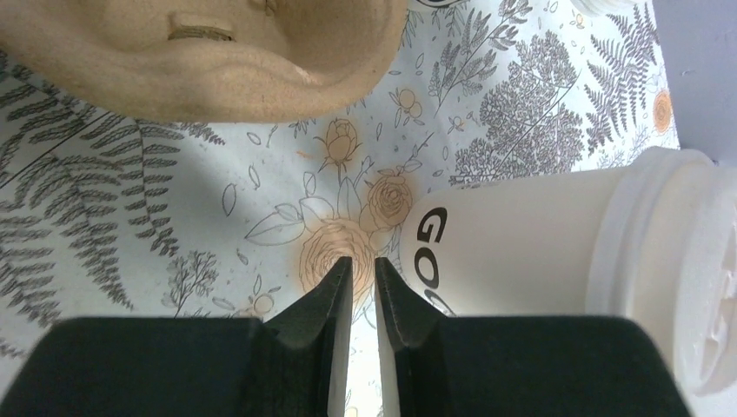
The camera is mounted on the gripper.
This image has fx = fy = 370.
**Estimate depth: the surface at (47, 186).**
~4.6in

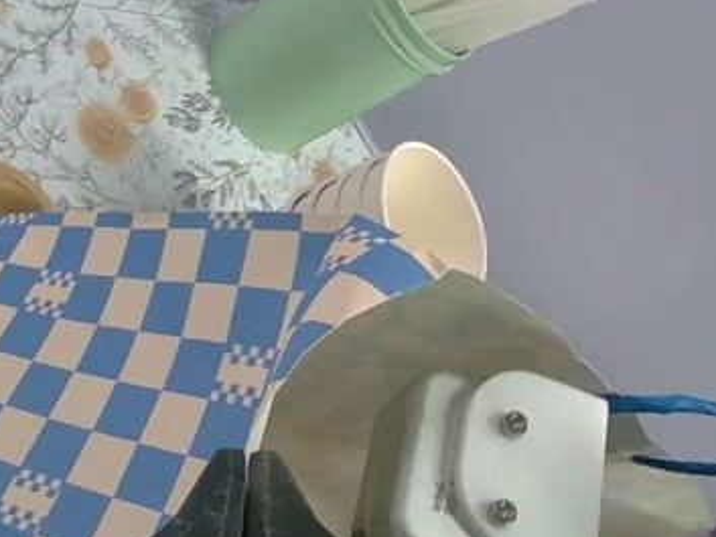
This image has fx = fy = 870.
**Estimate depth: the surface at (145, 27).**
~23.3in

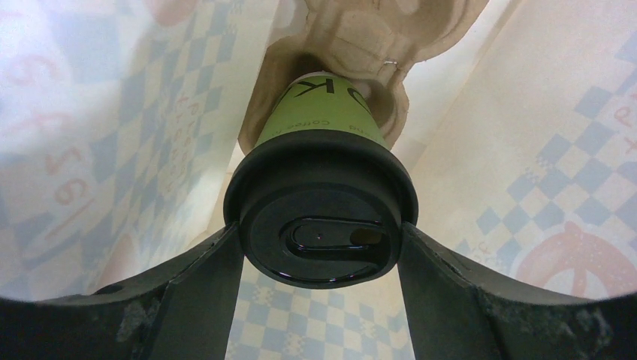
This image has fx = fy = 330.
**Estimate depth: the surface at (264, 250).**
~5.6in

